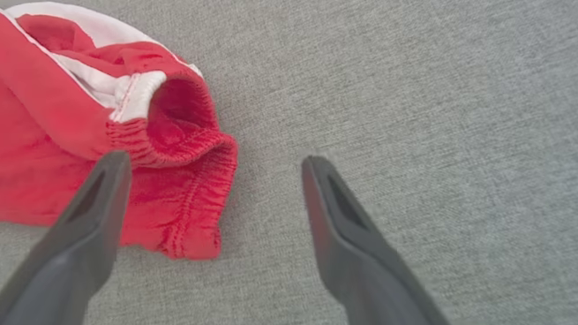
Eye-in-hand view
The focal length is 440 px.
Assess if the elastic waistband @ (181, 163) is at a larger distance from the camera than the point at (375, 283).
yes
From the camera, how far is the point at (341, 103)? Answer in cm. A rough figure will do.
roughly 19 centimetres
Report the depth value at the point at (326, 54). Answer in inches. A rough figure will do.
roughly 8 inches
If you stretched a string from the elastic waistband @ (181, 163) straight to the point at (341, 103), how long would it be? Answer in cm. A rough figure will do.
roughly 7 centimetres
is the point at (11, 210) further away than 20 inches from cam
no
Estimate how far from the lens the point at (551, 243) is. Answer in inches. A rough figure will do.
roughly 6 inches
